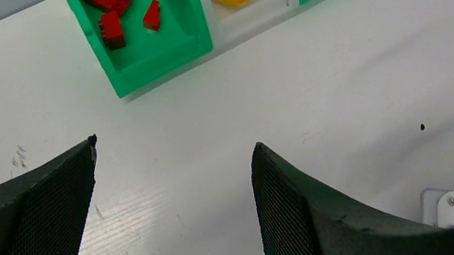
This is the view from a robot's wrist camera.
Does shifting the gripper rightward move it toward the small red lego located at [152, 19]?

no

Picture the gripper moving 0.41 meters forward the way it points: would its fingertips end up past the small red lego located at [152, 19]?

yes

